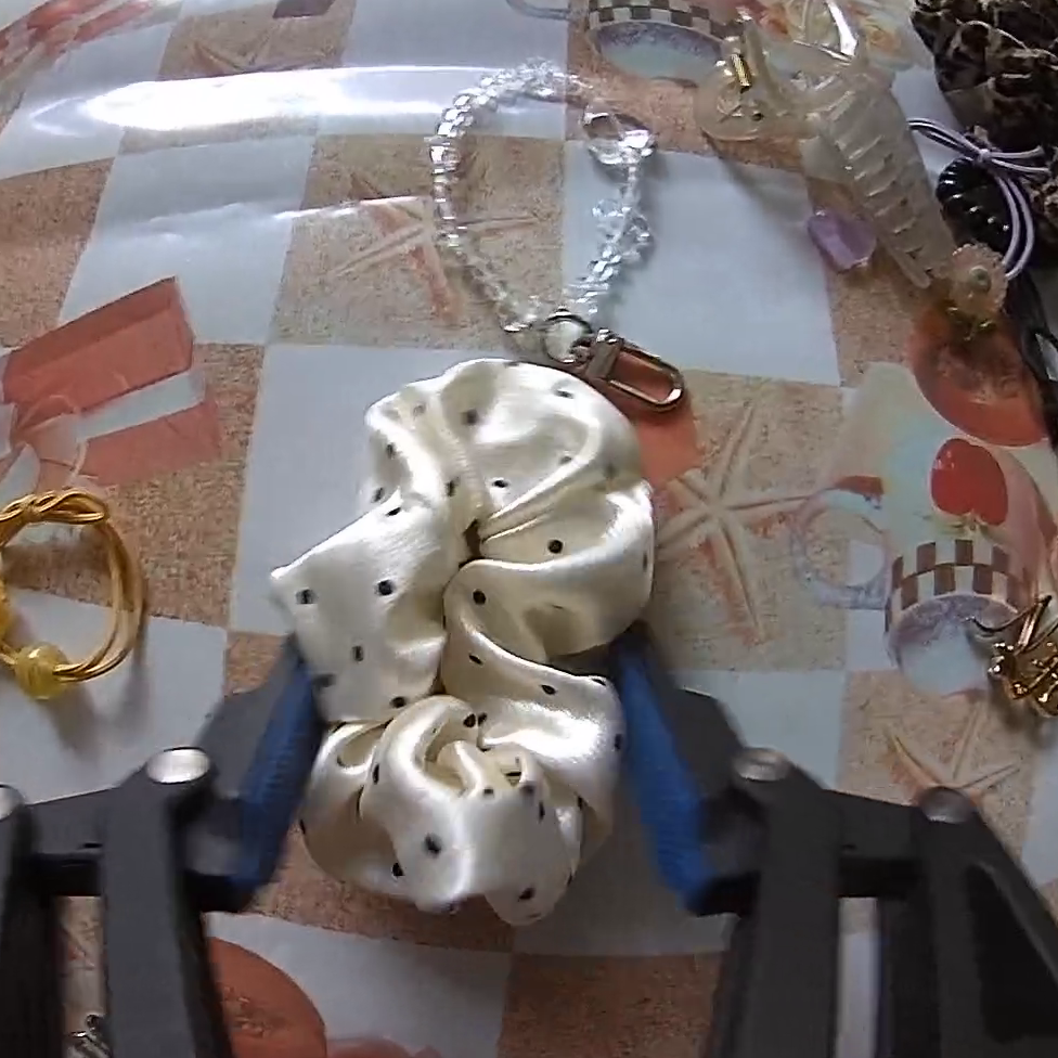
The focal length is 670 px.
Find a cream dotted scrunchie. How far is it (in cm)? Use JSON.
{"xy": [499, 545], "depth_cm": 10.4}
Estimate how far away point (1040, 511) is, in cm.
12.4
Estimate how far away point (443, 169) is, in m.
0.153
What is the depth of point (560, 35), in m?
0.163
